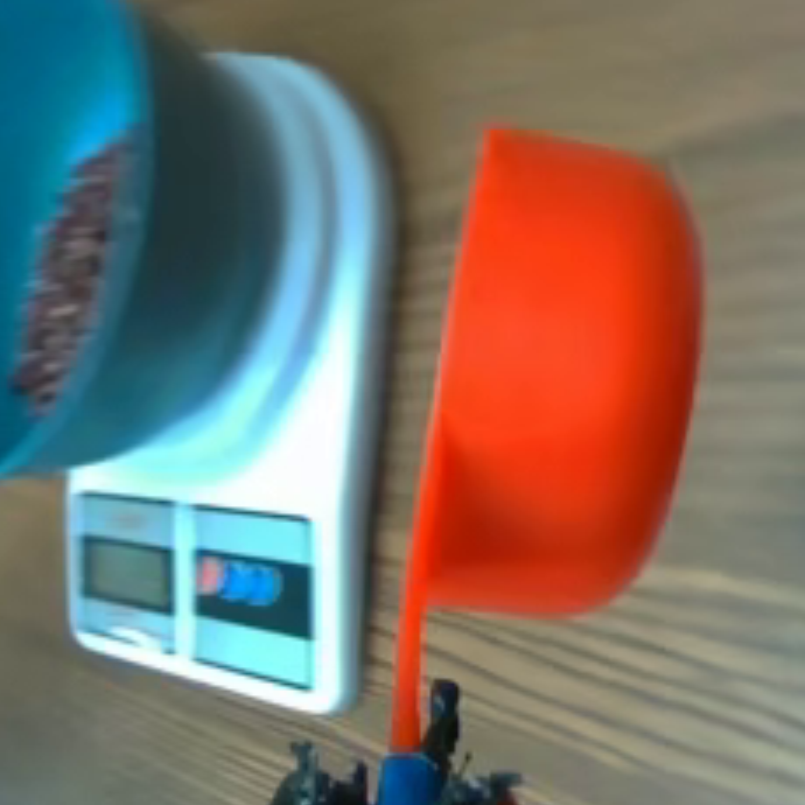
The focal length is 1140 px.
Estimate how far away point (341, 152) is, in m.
0.36
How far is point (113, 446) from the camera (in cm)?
34.4
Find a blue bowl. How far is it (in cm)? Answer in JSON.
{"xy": [64, 75], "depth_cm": 40.6}
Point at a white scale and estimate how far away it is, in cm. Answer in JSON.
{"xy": [218, 523], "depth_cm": 38.8}
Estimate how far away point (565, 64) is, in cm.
33.9
